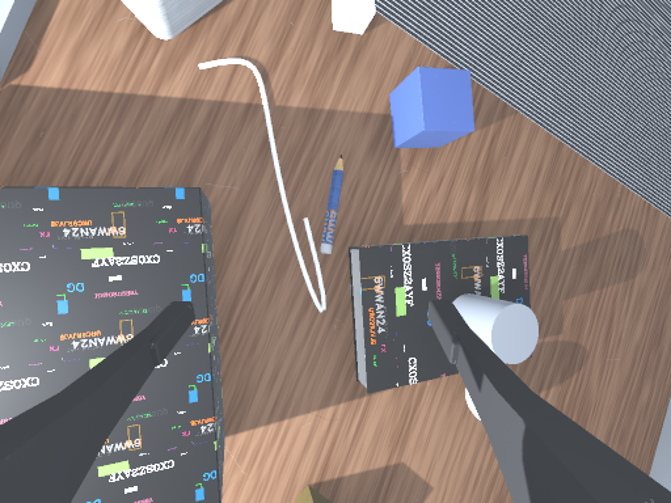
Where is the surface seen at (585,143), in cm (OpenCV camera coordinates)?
(115.8, -50.1, 147.5)

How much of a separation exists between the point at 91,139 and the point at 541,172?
46.5 cm

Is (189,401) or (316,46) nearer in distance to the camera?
(189,401)

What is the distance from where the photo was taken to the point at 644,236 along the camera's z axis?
1.467 ft

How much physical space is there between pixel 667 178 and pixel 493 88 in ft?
3.850

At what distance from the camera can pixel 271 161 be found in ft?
0.954

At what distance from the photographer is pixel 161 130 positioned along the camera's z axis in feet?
0.864

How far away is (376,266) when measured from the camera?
0.293 metres

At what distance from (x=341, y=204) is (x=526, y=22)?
1.614m

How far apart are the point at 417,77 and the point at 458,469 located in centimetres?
41.2

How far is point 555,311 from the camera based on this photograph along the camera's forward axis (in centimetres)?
39.9

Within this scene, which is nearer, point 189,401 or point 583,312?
point 189,401

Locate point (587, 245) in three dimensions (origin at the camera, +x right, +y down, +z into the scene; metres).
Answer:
(0.329, -0.008, 0.414)

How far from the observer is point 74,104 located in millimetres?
245

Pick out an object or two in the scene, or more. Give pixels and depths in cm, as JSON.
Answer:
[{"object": "block", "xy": [431, 108], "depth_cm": 27.8}, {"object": "cube", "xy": [351, 15], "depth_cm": 28.6}, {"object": "book", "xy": [406, 291], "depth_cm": 30.3}, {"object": "cylinder", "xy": [501, 325], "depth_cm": 26.5}, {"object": "pencil", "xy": [332, 208], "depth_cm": 29.8}, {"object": "box", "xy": [98, 300], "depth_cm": 18.2}]

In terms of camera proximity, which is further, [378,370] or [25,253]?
[378,370]

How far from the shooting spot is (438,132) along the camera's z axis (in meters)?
0.288

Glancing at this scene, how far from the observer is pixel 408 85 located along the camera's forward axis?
29.1 centimetres
